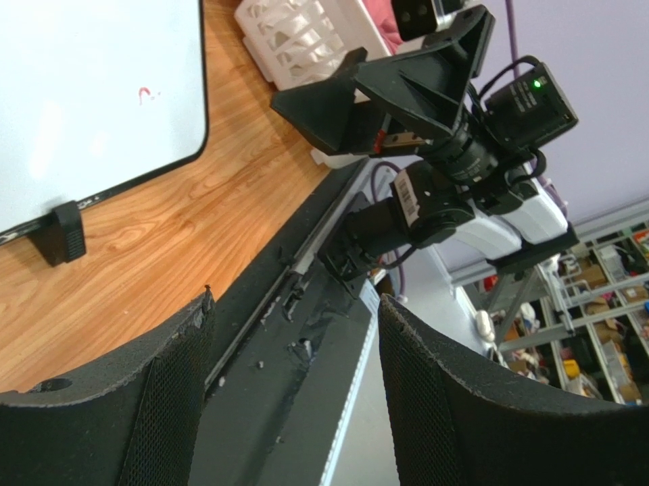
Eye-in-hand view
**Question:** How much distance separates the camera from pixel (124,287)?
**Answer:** 0.262 m

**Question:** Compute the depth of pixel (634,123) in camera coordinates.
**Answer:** 0.694 m

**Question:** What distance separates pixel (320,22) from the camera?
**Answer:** 0.480 m

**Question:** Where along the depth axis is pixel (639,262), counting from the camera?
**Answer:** 4.887 m

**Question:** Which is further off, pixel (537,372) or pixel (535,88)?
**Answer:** pixel (537,372)

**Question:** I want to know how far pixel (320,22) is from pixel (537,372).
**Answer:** 4.624 m

